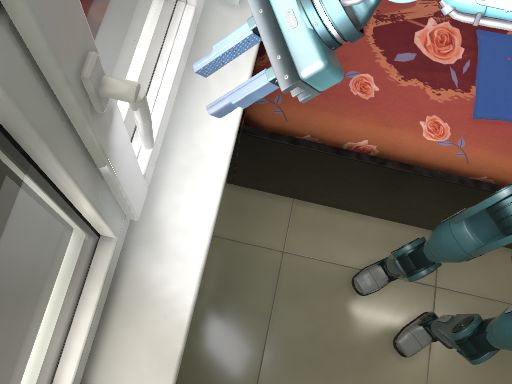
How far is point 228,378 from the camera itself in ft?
5.638

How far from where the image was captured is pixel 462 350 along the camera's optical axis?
133.6 centimetres

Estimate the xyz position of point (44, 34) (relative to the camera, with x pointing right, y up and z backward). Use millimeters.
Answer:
(-150, 112, -349)

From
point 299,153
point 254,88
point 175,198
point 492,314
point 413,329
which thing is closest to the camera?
point 254,88

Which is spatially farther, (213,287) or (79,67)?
(213,287)

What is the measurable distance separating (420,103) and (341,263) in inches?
27.29

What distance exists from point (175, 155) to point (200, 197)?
94 mm

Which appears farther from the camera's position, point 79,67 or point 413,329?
point 413,329

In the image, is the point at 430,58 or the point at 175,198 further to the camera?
the point at 430,58

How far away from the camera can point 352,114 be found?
145.5 centimetres

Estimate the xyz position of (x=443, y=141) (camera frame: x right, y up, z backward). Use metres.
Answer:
(0.556, 0.150, -1.457)

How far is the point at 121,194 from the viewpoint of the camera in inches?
27.15

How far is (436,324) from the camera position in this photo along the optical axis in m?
1.563

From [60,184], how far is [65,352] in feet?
1.047

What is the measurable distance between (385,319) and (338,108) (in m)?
0.850

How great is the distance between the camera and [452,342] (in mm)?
1450

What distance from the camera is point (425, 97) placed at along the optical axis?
4.910 feet

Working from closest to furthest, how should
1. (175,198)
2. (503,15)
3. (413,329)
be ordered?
(503,15) < (175,198) < (413,329)

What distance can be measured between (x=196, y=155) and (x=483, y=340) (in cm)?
89.9

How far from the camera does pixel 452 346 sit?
4.821 ft

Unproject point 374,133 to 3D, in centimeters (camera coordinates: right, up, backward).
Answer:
(35.1, 17.3, -145.6)

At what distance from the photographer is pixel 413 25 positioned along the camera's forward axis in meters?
1.578

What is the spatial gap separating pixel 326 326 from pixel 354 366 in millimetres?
169
